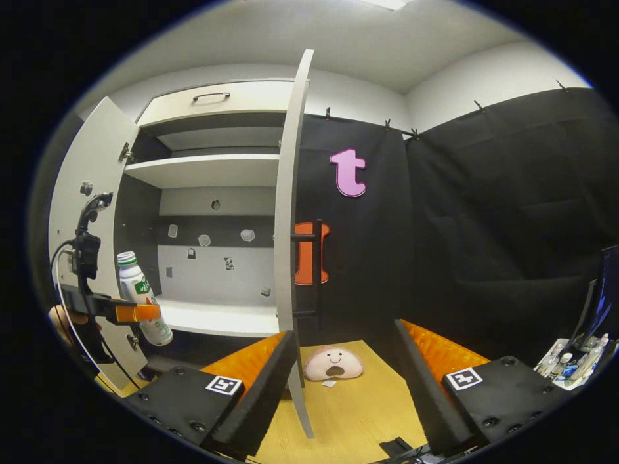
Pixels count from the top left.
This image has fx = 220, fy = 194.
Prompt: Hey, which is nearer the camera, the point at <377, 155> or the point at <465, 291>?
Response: the point at <465, 291>

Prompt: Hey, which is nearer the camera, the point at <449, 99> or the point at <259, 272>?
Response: the point at <259, 272>

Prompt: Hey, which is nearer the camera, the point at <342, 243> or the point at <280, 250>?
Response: the point at <280, 250>

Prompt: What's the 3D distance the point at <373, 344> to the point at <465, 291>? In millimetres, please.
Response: 587 mm

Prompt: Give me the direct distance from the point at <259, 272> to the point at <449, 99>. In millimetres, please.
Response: 2130 mm

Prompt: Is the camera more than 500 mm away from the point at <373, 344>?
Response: yes

